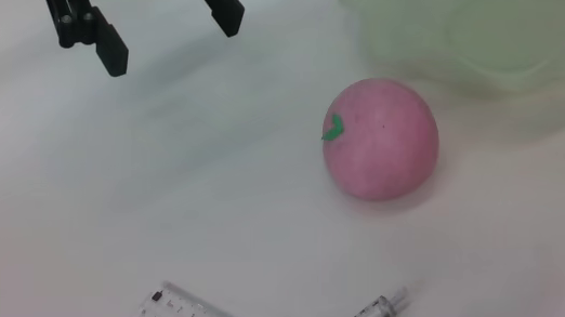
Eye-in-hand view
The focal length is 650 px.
### would the peach at (380,140) be more than 0.1 m across
no

### Quick one: depth of the peach at (380,140)?
about 0.339 m

